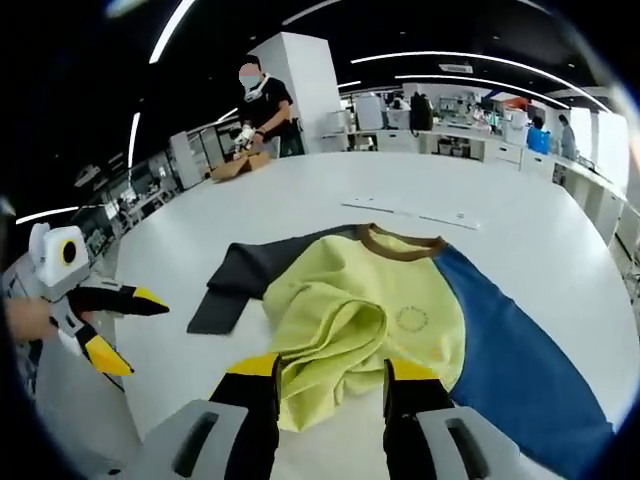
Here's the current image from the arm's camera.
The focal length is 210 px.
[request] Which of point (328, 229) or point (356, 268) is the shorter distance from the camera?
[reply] Point (356, 268)
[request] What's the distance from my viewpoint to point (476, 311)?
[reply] 188 mm
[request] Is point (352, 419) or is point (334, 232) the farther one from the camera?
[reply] Point (334, 232)
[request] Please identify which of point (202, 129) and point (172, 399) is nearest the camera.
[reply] Point (172, 399)
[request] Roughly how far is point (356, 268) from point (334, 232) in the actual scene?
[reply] 139 mm
